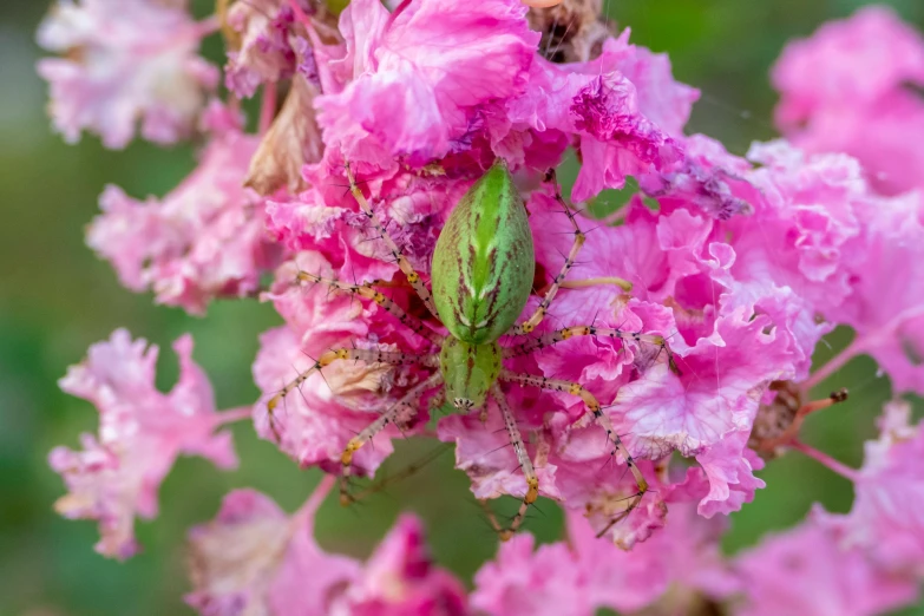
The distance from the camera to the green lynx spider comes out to 9.8 cm.
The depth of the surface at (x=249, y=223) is 11.3 cm.
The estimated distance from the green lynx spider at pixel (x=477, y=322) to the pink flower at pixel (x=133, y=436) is 3.5 cm.
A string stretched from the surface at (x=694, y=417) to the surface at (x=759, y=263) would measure 1.4 cm.
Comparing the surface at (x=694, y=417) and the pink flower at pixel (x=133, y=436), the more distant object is the pink flower at pixel (x=133, y=436).
